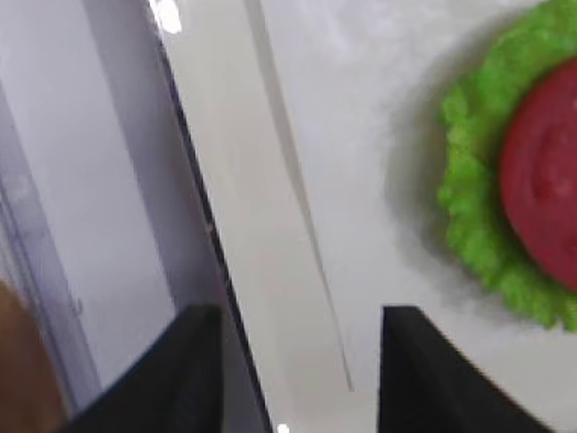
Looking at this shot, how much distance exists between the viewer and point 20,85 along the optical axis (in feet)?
0.778

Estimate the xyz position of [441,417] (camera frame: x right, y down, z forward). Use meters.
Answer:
(0.017, 0.023, 0.084)

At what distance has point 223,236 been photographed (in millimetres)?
235

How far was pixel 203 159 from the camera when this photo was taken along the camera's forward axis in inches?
9.22

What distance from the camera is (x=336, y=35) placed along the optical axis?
0.791 ft

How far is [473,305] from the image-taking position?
0.880 ft

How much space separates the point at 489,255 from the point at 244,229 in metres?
0.081

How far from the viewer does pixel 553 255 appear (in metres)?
0.237

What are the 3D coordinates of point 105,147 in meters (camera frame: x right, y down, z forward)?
(-0.060, -0.023, 0.245)

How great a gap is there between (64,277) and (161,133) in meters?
0.059

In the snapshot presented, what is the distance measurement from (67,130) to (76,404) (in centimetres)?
9.4

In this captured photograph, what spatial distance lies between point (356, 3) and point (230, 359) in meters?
0.130

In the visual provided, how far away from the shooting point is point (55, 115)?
24.1 centimetres

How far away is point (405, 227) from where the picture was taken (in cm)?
25.9

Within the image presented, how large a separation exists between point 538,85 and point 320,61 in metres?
0.069

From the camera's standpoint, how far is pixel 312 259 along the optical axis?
0.847 feet

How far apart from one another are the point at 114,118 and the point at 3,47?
40 millimetres

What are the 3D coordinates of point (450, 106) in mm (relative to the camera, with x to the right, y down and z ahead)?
(51, -34, 230)
